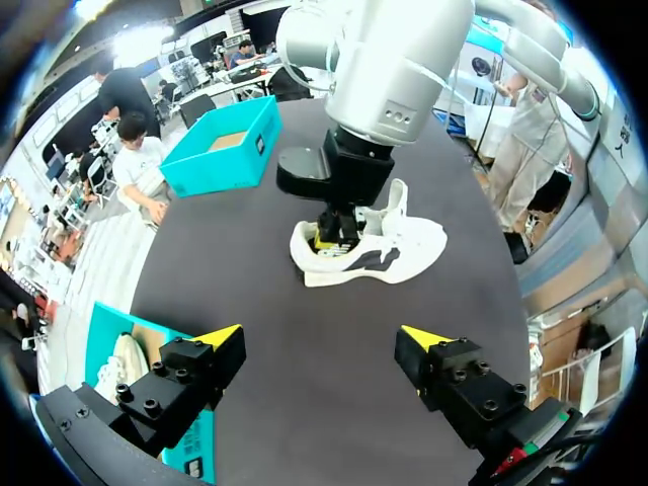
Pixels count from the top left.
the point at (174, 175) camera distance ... 491 millimeters
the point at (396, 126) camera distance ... 148 millimeters
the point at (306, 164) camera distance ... 213 millimeters
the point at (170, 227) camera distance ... 517 millimeters
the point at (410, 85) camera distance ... 116 millimeters
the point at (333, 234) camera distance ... 277 millimeters
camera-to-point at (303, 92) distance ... 1387 millimeters
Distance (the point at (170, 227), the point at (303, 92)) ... 1497 millimeters
